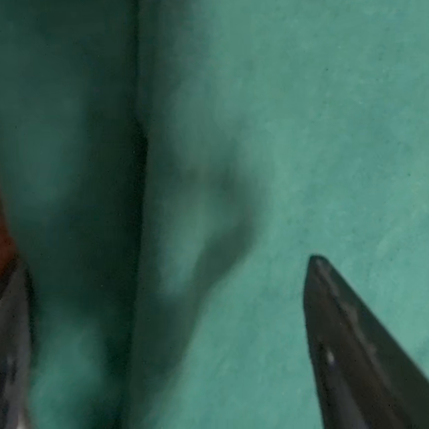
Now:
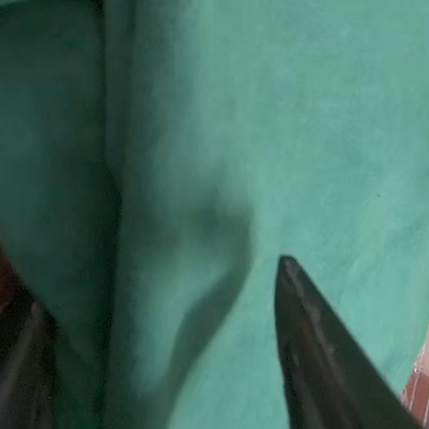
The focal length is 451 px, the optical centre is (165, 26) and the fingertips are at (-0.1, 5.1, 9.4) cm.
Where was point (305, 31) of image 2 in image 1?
[329, 7]
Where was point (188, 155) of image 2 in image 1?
[205, 104]
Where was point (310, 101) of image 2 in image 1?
[335, 75]
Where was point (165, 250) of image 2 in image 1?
[186, 184]
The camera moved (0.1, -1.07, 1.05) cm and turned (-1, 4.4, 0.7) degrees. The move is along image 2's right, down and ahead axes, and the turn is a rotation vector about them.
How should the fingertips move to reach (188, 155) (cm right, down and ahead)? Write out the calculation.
Same point in image 1: (205, 104)
Lens distortion: small
With the camera's turn undone = (205, 104) rotated by (1, -4.4, -0.7) degrees = (171, 95)
Shift in y = 95 - 155 = -60 px
Pixels from centre = 95 - 26 = 69 px
Depth = (focal length * move down - pixels from centre * move ahead) / shift = (451 * (-1.07) - 69 * 1.05) / (-60) = (-482.57 - 72.45) / (-60) = -555.02 / (-60) = 9.3 cm
Right of the camera: about 0.5 cm
Down from the camera: about 2.5 cm
From the fingertips = (right, down, depth) - fingertips = (0.5, 2.5, 9.3) - (-0.1, 5.1, 9.4) = (0.6, -2.6, -0.1) cm
Is that point where the fingertips would close? no
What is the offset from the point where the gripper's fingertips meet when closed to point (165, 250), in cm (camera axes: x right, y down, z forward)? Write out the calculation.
Same point in image 1: (186, 184)
Lens distortion: small
With the camera's turn undone = (186, 184) rotated by (1, -4.4, -0.7) degrees = (153, 175)
Shift in y = 175 - 250 = -75 px
Pixels from centre = 175 - 26 = 149 px
Depth = (focal length * move down - pixels from centre * move ahead) / shift = (451 * (-1.07) - 149 * 1.05) / (-75) = (-482.57 - 156.45) / (-75) = -639.02 / (-75) = 8.5 cm
Right of the camera: about 0.0 cm
Down from the camera: about 4.0 cm
From the fingertips = (right, down, depth) - fingertips = (0.0, 4.0, 8.5) - (-0.1, 5.1, 9.4) = (0.1, -1.1, -0.9) cm
Is that point where the fingertips would close? maybe
